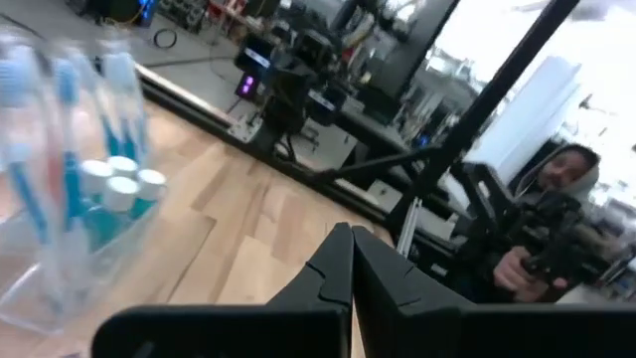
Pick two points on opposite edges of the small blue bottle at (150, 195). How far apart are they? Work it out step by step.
True size ~ 1.9 cm
Edge pixels: (137, 193), (160, 197)
Size in pixels = sqrt((160 - 137)**2 + (197 - 193)**2) = 23 px
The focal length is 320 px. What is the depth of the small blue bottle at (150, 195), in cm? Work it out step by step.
Distance from the camera = focal length * true size / size in pixels = 320 * 1.9 / 23 = 26.4 cm
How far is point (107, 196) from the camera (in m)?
0.258
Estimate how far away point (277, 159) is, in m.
0.607
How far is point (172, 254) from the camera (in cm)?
32.8
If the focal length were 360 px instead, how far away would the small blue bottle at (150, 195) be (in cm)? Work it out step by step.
Distance from the camera = focal length * true size / size in pixels = 360 * 1.9 / 23 = 29.7 cm
